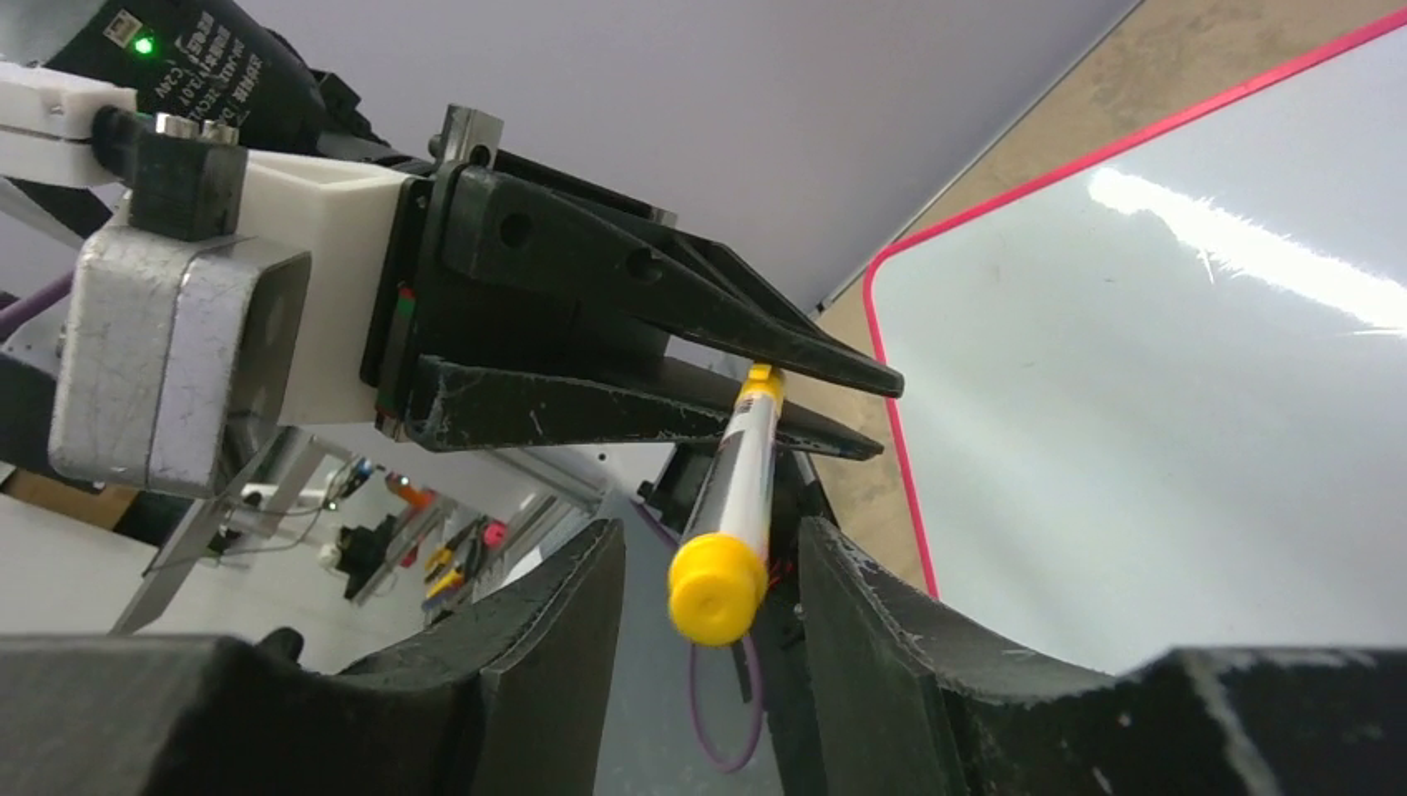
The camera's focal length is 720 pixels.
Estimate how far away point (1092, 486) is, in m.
0.34
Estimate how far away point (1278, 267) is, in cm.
27.8
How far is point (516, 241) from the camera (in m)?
0.16
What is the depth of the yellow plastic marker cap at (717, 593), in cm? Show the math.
Actual span ≈ 1.5 cm
Opposite edges: (717, 534), (717, 645)
Span in the image = 645 - 534 = 111 px
Depth = focal length × actual span / span in the image = 720 × 1.5 / 111 = 9.7 cm
